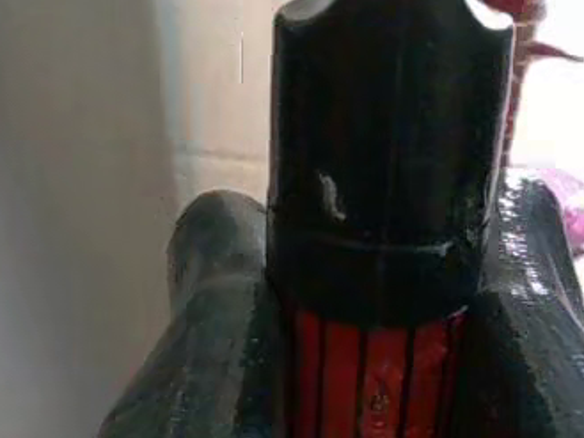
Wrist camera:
the surface at (371, 394) to the surface at (547, 367) dist: 0.020 meters
the surface at (315, 94) range from camera: 0.065 meters
farther item, the surface at (0, 318) vs the surface at (547, 367): the surface at (0, 318)
depth order the surface at (208, 350) vs the surface at (197, 4) - farther: the surface at (197, 4)
depth of the surface at (354, 394): 0.076 meters
the surface at (371, 394) z-depth: 0.076 meters
point-to-point distance the surface at (315, 94)–the surface at (354, 394): 0.032 meters
